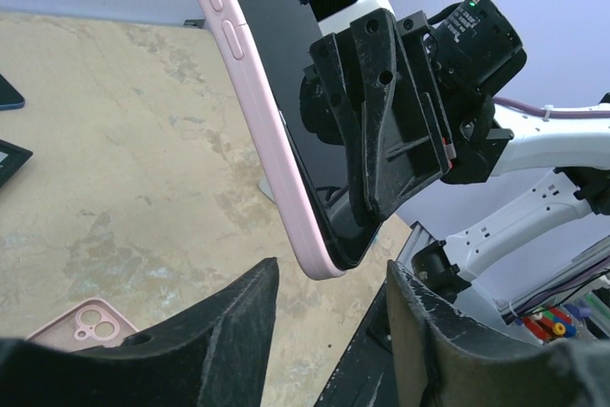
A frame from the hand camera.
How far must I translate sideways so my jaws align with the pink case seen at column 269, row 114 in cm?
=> 1.7 centimeters to the left
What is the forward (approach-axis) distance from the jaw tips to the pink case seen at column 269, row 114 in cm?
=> 1.5 centimeters
